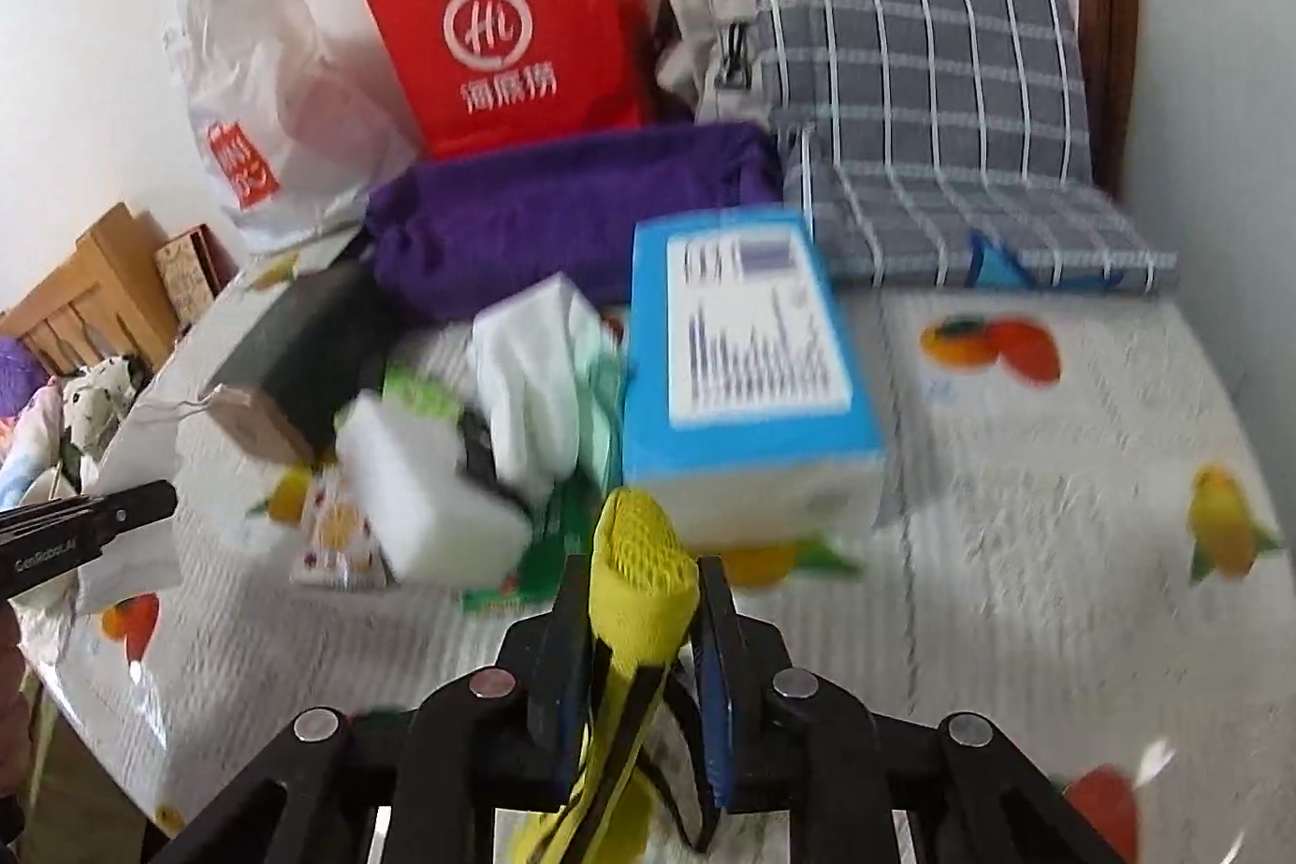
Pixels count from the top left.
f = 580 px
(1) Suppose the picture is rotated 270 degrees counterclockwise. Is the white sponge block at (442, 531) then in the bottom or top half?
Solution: top
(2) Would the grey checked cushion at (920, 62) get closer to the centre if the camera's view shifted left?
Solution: no
